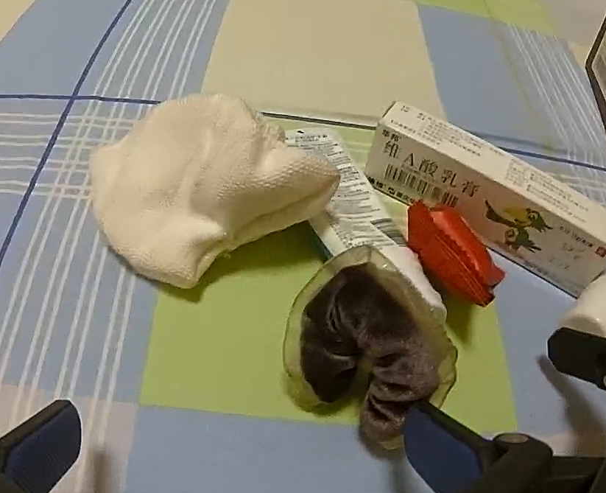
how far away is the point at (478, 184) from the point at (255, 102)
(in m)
0.132 meters.

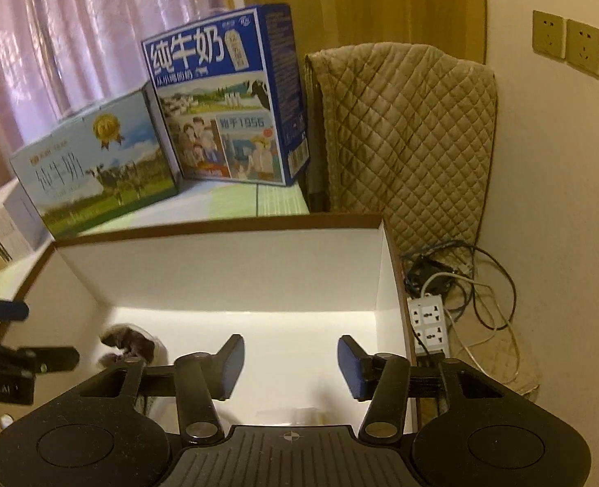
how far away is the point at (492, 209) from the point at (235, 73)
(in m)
0.635 meters.

